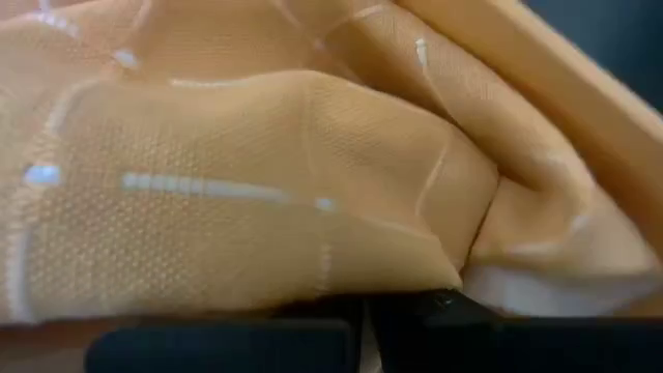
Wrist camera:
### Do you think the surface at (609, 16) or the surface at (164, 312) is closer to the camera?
The surface at (164, 312).

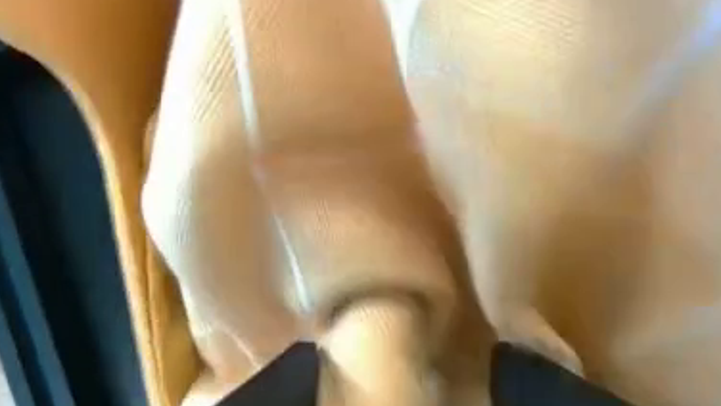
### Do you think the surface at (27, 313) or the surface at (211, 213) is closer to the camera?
The surface at (211, 213).

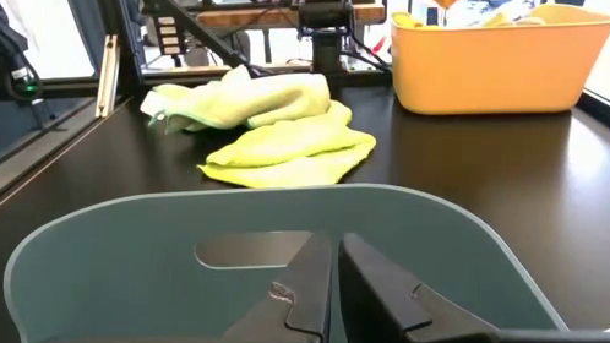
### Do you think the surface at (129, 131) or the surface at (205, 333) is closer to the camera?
The surface at (205, 333).

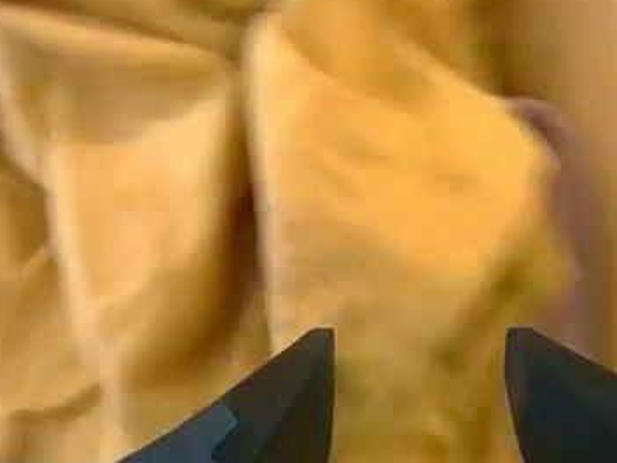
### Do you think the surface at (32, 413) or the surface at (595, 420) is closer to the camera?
The surface at (595, 420).

